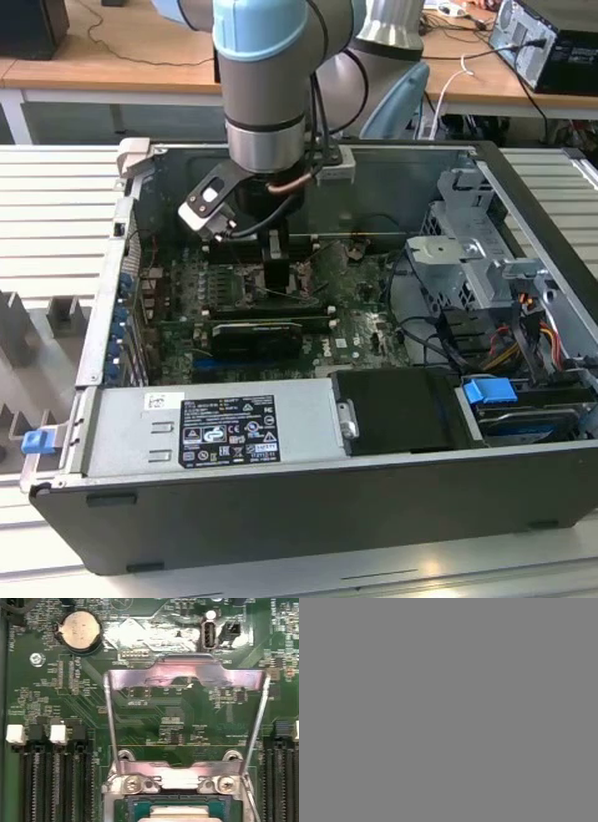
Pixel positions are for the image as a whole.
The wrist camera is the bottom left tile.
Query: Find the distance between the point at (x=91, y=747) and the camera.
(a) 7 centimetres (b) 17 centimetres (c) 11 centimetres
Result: (b) 17 centimetres
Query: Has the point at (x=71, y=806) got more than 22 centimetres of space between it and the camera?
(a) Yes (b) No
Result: (b) No
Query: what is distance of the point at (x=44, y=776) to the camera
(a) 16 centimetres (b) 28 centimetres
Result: (a) 16 centimetres
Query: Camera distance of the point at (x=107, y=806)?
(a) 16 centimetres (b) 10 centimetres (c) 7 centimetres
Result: (a) 16 centimetres
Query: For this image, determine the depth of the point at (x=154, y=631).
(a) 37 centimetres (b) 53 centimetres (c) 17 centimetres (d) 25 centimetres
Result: (c) 17 centimetres
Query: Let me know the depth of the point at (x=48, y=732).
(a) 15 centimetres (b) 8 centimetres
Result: (a) 15 centimetres
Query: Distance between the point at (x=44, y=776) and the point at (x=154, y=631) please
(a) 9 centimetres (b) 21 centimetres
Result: (a) 9 centimetres
